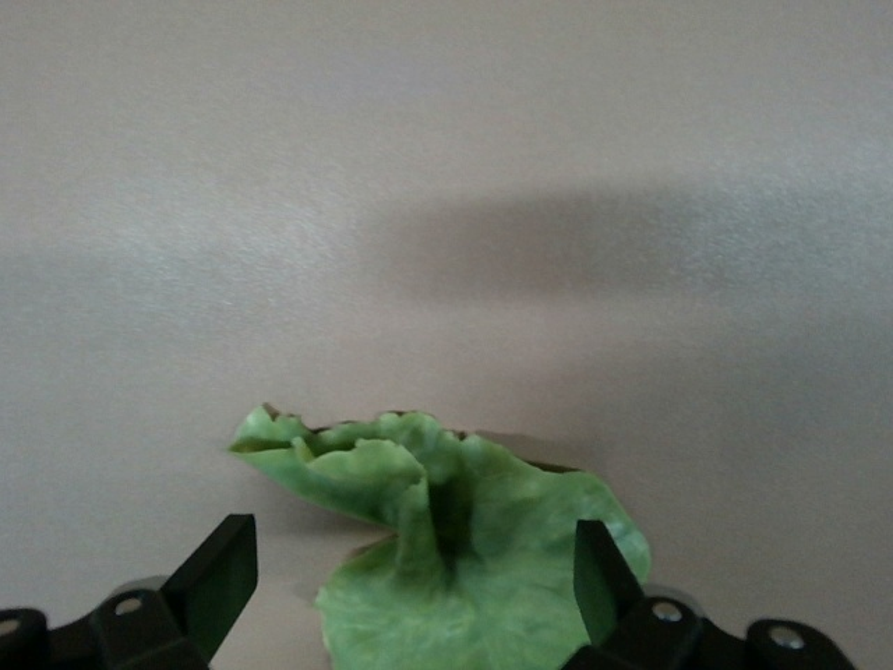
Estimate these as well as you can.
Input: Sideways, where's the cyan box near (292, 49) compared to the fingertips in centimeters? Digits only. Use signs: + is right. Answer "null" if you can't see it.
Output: null
